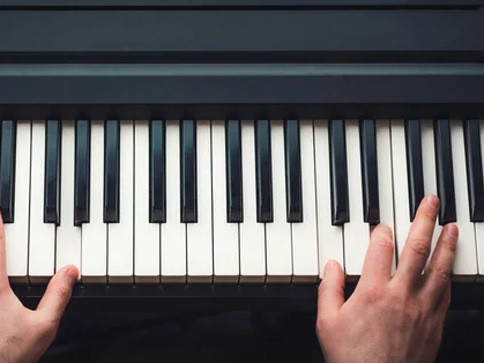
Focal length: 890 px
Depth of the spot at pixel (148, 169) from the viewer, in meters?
The spot at pixel (148, 169) appears at a camera distance of 0.820 m.
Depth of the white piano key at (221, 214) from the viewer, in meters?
The white piano key at (221, 214) appears at a camera distance of 0.813 m.
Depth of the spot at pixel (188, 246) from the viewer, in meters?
The spot at pixel (188, 246) appears at a camera distance of 0.806 m.
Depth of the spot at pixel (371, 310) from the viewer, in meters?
The spot at pixel (371, 310) appears at a camera distance of 0.788 m.
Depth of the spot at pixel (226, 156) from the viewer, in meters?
The spot at pixel (226, 156) appears at a camera distance of 0.822 m.
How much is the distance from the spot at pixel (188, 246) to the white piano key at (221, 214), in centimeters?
The real-world distance between the spot at pixel (188, 246) and the white piano key at (221, 214) is approximately 4.2 cm.
